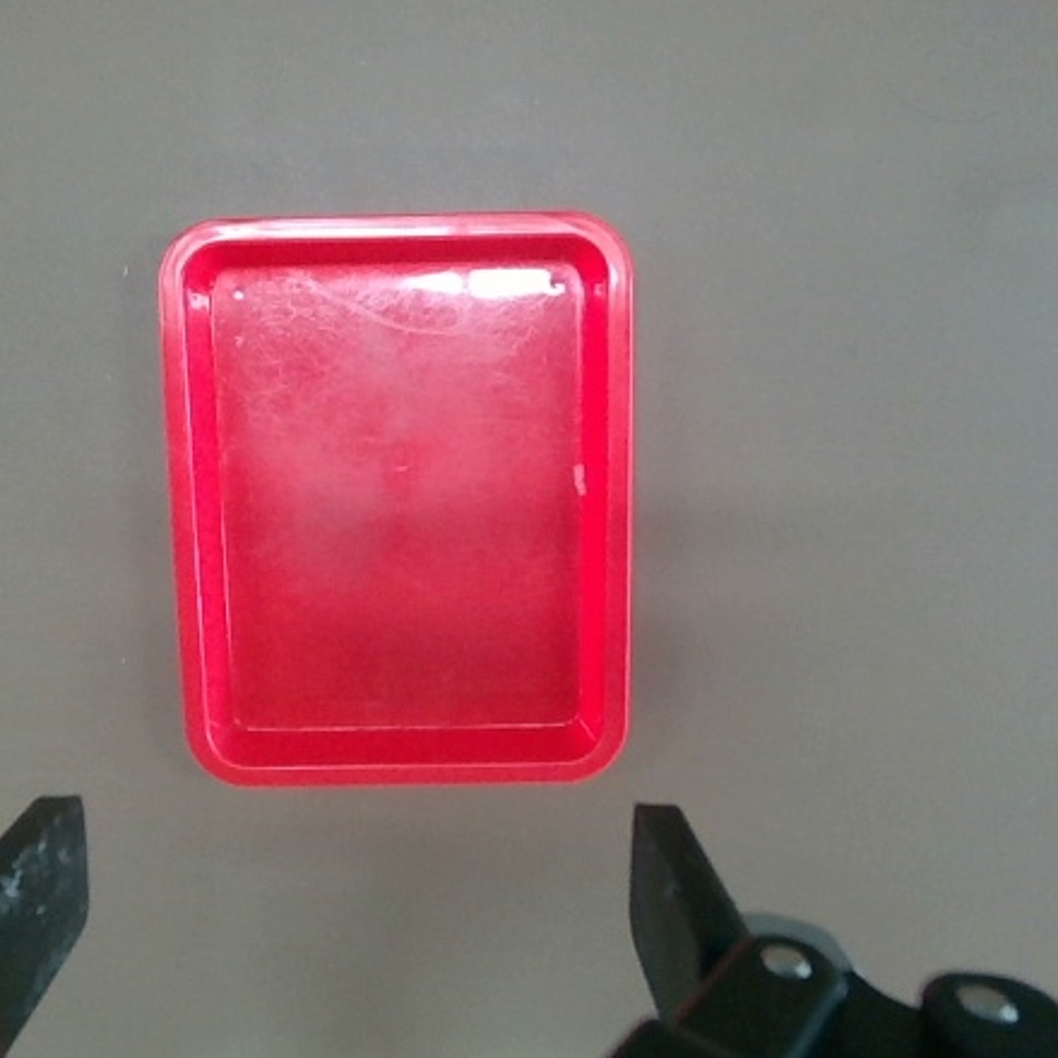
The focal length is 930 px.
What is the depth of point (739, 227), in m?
0.543
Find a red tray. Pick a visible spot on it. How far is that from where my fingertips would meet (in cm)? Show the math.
Where the fingertips would meet: at (368, 823), depth ≈ 16.4 cm
Red tray: at (400, 390), depth ≈ 55.7 cm
Forward = object depth - fingertip depth = 55.7 - 16.4 = 39.3 cm
Right of the fingertips ≈ -0.7 cm
Down from the fingertips ≈ -11.6 cm
Total distance = √(forward² + right² + down²) = √(39.3² + (-0.7)² + (-11.6)²) = 41.0 cm
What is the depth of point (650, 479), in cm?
56.4
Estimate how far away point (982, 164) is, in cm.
53.6
